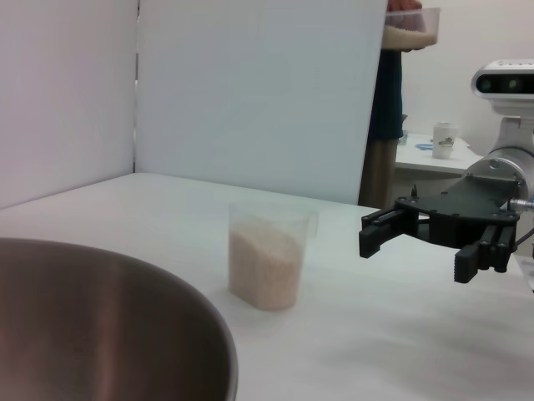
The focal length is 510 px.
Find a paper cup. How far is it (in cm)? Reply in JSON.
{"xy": [444, 139], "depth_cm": 181.6}
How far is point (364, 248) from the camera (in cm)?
36.5
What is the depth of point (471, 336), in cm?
40.9
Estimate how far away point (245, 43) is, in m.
0.80
